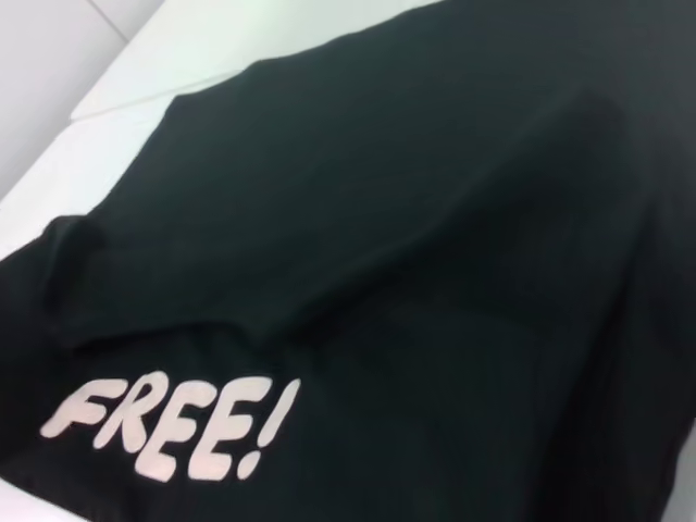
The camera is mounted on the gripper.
How far away does point [169, 297] sit from the point where this was shot (cm)? ~44 centimeters
Point to the shirt, then give the depth in cm. [413, 219], 36 centimeters
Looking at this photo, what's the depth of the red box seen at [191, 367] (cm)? Red box not found
